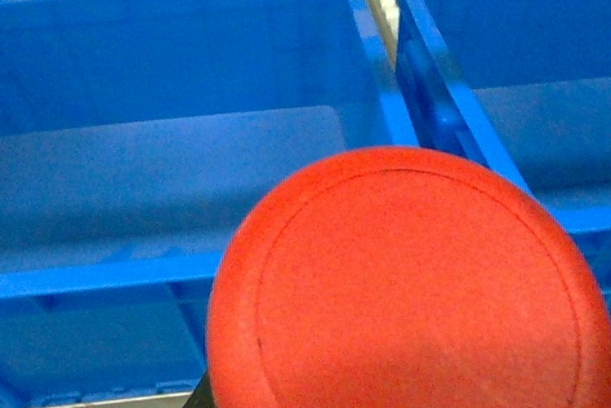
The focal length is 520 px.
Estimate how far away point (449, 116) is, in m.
0.350
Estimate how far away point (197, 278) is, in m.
0.252
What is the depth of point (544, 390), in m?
0.061
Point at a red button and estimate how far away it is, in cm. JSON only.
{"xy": [406, 320], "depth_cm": 6.7}
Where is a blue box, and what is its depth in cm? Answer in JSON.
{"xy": [83, 141], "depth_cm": 55.6}
